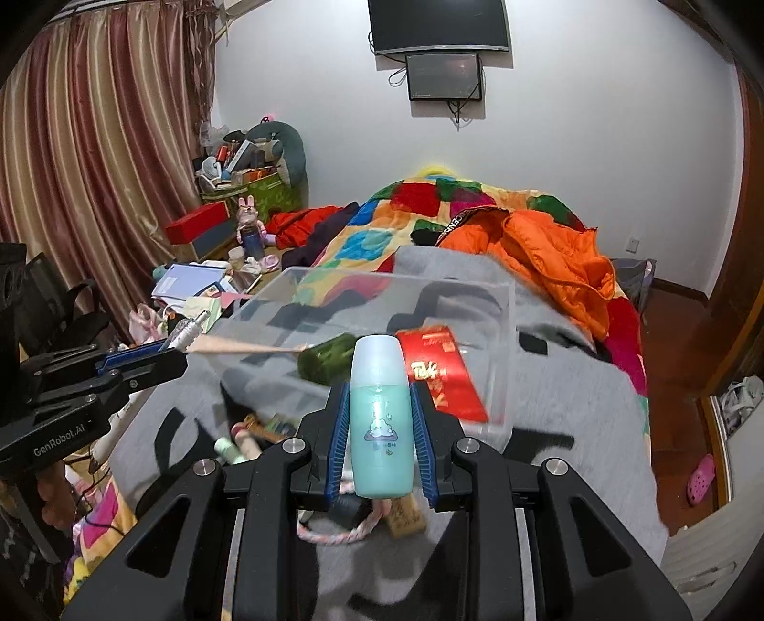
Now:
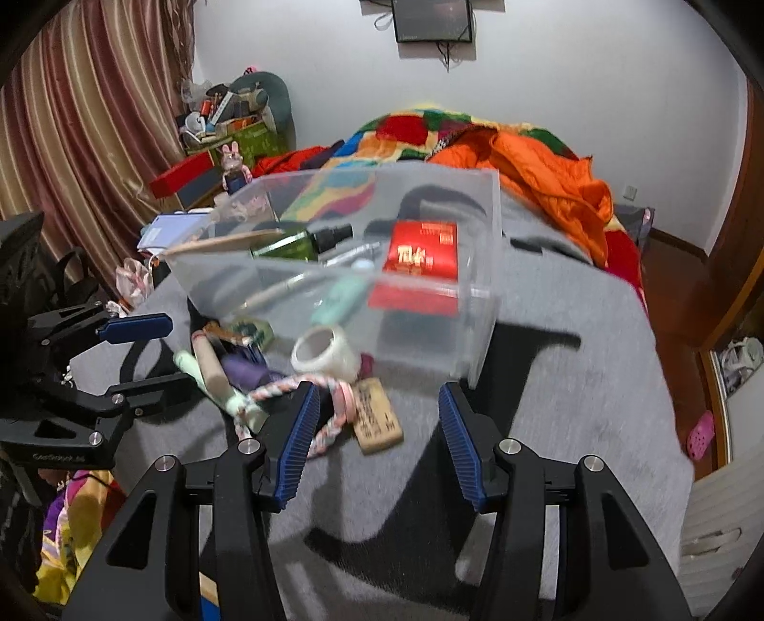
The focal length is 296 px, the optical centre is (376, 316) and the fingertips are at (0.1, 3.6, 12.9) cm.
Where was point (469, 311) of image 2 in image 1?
[486, 433]
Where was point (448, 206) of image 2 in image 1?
[464, 302]
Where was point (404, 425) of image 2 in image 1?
[427, 517]
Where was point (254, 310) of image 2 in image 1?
[289, 408]
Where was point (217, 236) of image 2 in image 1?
[244, 328]
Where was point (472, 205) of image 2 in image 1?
[486, 298]
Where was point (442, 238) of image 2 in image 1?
[446, 348]
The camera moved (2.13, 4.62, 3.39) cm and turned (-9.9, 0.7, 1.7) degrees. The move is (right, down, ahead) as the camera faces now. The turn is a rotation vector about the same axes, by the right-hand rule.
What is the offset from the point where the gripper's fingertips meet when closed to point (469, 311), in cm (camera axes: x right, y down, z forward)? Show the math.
In image 1: (486, 433)
Lens distortion: too large to triangulate
Depth by eye ≈ 12.9 cm
Right of the camera = (x - centre x) * depth / focal length = (469 - 376) * 12.9 / 296 = 4.1 cm
Down from the camera = (y - centre y) * depth / focal length = (311 - 316) * 12.9 / 296 = -0.2 cm
Offset = (right, down, depth) - fingertips = (4.1, -0.2, 12.9) - (0.1, 3.6, 12.9) = (4.0, -3.8, 0.0) cm
Between the fingers? no
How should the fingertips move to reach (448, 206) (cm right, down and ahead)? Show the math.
In image 1: (464, 302)
Lens distortion: too large to triangulate
Depth by eye ≈ 25.3 cm
Right of the camera ≈ 6.7 cm
Down from the camera ≈ -10.2 cm
Offset = (right, down, depth) - fingertips = (6.7, -10.2, 25.3) - (0.1, 3.6, 12.9) = (6.6, -13.8, 12.4) cm
Between the fingers? no
